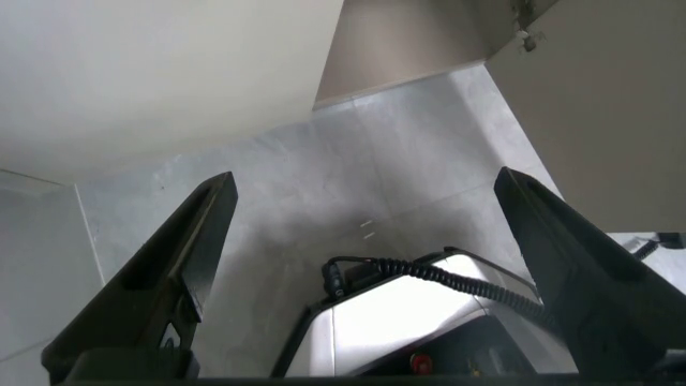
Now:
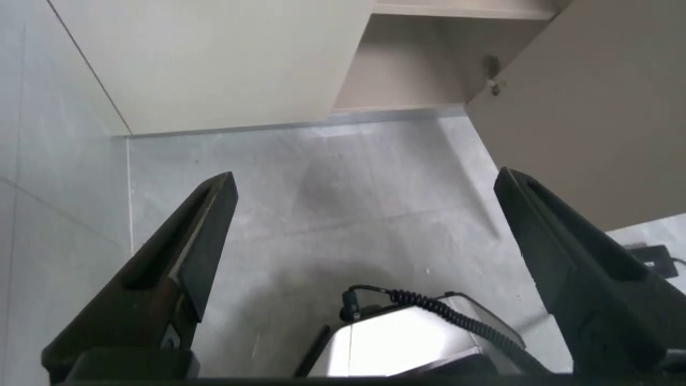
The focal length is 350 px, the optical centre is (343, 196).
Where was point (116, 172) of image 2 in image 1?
[63, 231]
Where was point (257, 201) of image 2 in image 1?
[243, 221]
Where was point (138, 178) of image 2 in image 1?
[98, 221]
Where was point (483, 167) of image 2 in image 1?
[510, 129]
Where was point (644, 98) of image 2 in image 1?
out of view
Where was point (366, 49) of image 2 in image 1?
[348, 6]
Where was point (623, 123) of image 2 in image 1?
out of view
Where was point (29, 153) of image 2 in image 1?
out of view
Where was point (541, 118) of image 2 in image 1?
[596, 88]
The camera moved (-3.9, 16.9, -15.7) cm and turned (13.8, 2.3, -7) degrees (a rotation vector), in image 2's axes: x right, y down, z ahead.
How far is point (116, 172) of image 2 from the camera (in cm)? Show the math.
Same point in image 1: (63, 231)
Lens distortion: small
Without the rotation = (63, 231) rotated by (-13.8, -2.3, 7) degrees = (18, 283)
Parallax in y = 283 - 172 = 111 px
Pixels from centre = 283 - 196 = 87 px
Depth = (focal length * move down - pixels from centre * move ahead) / parallax = (350 * 16.9 - 87 * (-15.7)) / 111 = (5915 - (-1365.9)) / 111 = 7280.9 / 111 = 65.6 cm
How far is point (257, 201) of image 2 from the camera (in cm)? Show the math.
Same point in image 1: (243, 221)
Lens distortion: small
Without the rotation = (243, 221) rotated by (-13.8, -2.3, 7) degrees = (215, 295)
Parallax in y = 295 - 201 = 94 px
Pixels from centre = 295 - 196 = 99 px
Depth = (focal length * move down - pixels from centre * move ahead) / parallax = (350 * 16.9 - 99 * (-15.7)) / 94 = (5915 - (-1554.3)) / 94 = 7469.3 / 94 = 79.5 cm
